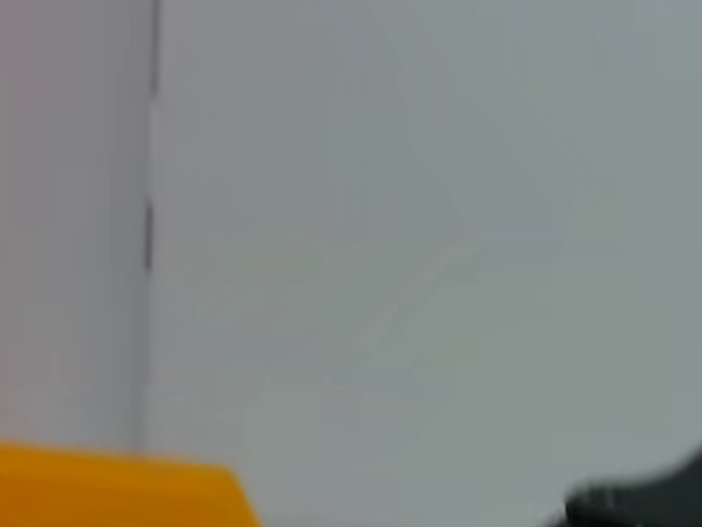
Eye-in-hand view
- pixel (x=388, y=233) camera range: 34.7 inches.
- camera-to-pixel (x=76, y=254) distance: 33.2 inches.
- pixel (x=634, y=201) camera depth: 33.0 inches.
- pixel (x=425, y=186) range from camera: 34.3 inches.
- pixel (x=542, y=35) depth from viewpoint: 33.2 inches.
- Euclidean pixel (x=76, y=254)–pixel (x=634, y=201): 12.4 inches.
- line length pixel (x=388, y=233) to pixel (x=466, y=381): 3.9 inches.
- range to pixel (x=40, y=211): 31.6 inches.
